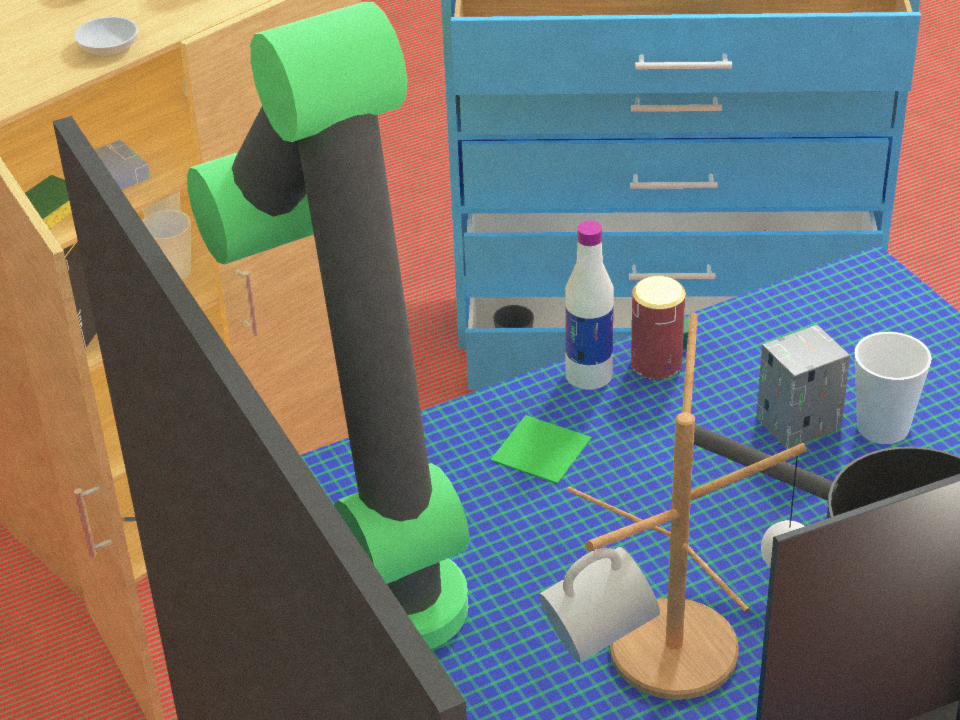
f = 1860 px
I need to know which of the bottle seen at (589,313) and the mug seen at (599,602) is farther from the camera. The bottle
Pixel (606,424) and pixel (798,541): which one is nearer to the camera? Pixel (798,541)
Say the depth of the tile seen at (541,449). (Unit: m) 2.29 metres
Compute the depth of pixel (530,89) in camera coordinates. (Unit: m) 3.07 metres
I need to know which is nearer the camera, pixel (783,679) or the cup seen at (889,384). Pixel (783,679)
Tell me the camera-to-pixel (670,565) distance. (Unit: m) 1.94 metres
